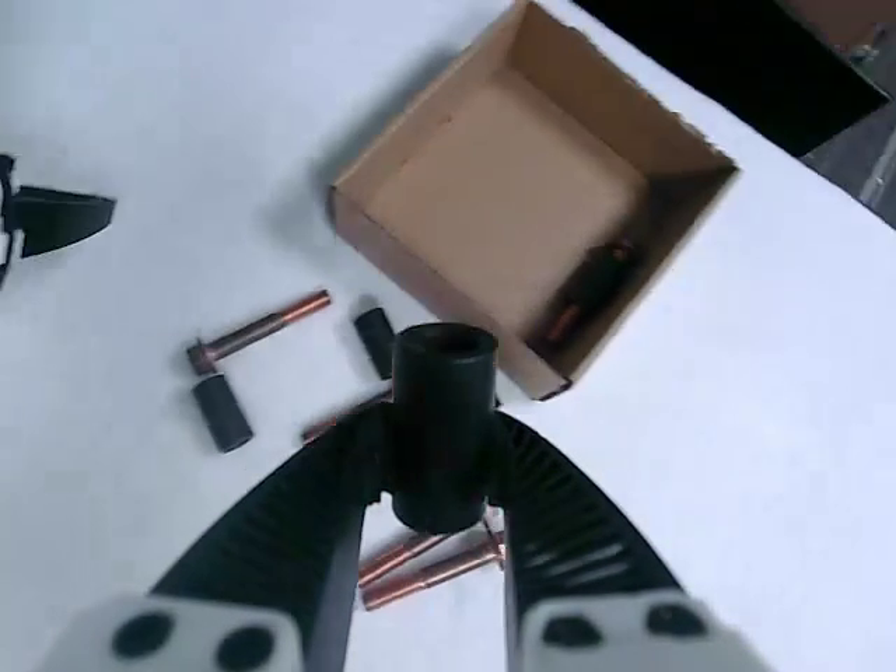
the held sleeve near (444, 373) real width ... 2.2 cm
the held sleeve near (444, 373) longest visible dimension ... 4.5 cm
